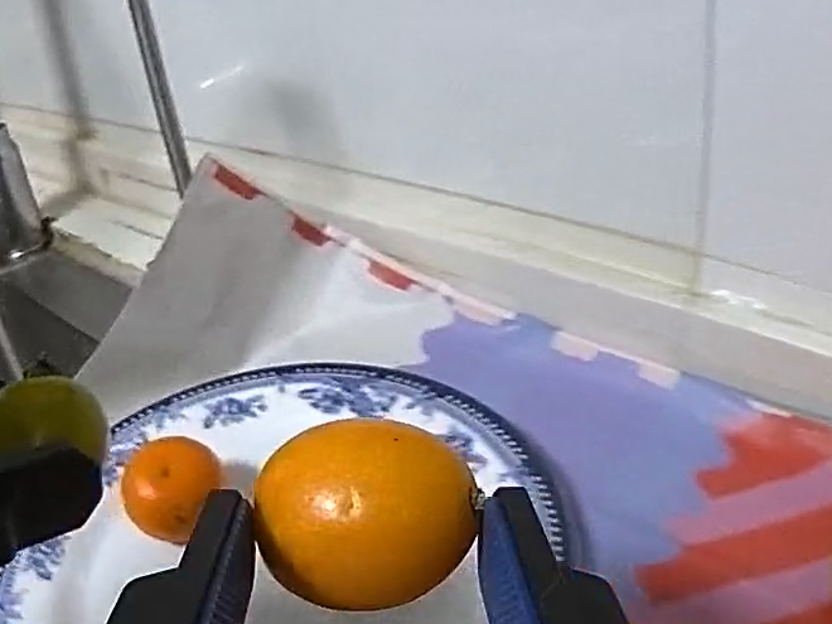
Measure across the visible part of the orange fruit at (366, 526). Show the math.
Actual span ≈ 3.0 cm
Edge pixels: (360, 420), (371, 609)
Span in pixels = √((371 − 360)² + (609 − 420)²) = 189 px
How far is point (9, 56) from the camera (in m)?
0.661
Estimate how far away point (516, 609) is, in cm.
9.2
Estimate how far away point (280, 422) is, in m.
0.338
